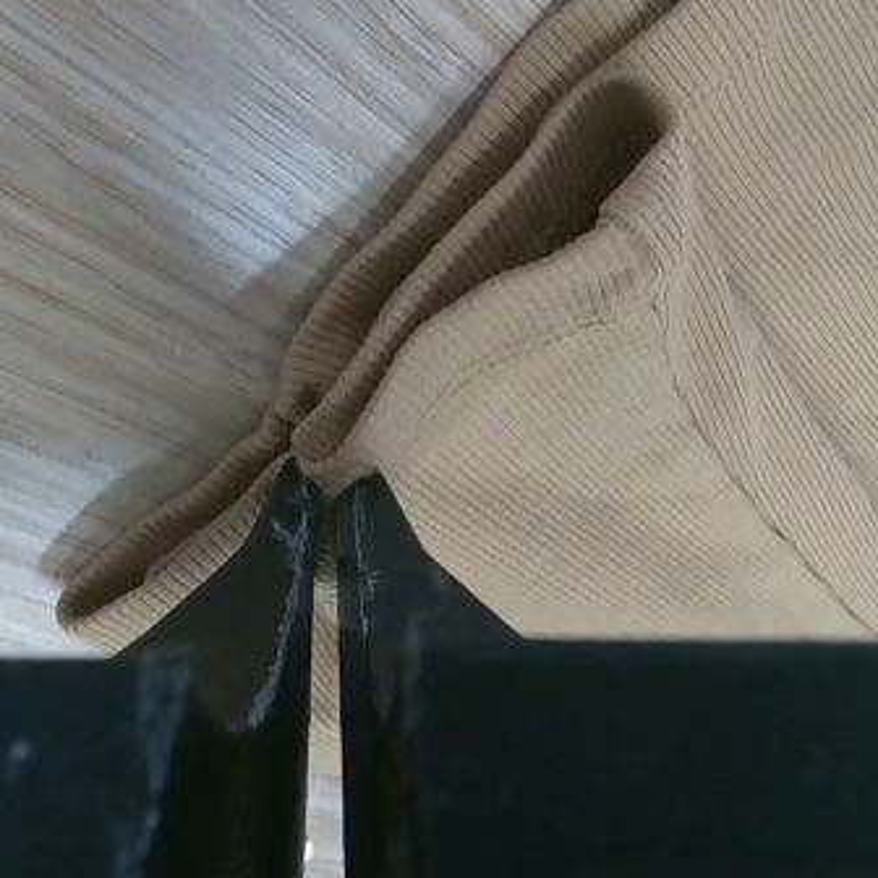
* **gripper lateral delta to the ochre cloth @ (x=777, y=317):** 7.9 centimeters to the right
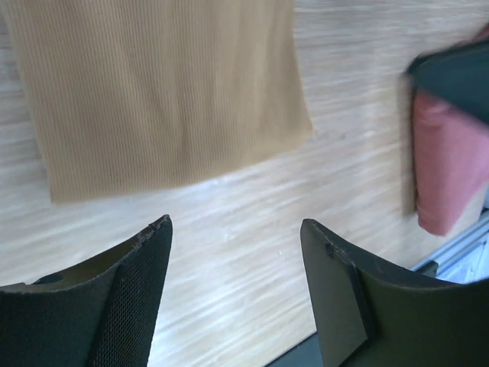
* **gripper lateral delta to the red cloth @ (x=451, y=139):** 21.2 centimeters to the right
